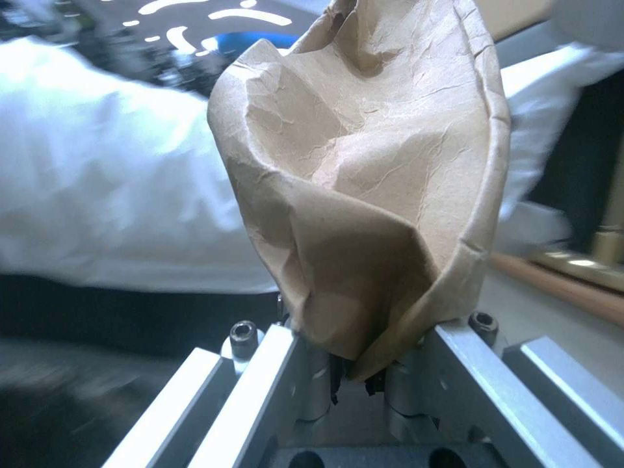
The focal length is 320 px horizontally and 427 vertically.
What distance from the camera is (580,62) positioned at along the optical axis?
0.62 m

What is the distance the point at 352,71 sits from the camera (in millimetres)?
156

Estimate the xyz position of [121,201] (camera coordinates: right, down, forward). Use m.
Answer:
(-0.283, -0.036, 0.465)

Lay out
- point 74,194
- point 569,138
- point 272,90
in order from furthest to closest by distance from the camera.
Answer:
point 569,138 → point 74,194 → point 272,90

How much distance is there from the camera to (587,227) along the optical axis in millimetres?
624

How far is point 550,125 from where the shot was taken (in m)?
0.63

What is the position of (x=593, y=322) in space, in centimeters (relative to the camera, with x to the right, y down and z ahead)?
(34.6, 8.2, 38.5)

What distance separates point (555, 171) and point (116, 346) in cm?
88.1

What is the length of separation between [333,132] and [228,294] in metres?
0.44

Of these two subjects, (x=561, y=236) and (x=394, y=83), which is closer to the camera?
(x=394, y=83)

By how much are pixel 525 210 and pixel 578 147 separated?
181mm

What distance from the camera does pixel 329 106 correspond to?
138 millimetres

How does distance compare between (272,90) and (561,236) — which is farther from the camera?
(561,236)

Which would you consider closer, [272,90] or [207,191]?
[272,90]

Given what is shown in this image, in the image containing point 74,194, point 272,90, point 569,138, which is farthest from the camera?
point 569,138

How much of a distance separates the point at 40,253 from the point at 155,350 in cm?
19.8

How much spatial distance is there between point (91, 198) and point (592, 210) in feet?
2.93

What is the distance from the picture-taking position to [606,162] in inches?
23.88

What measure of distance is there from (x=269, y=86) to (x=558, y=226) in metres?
0.70

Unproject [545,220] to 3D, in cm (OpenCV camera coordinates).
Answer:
(45.0, -1.8, 60.5)

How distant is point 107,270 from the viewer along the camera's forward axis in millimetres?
495

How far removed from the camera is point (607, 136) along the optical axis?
1.982 ft

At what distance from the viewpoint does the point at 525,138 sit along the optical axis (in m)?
0.62
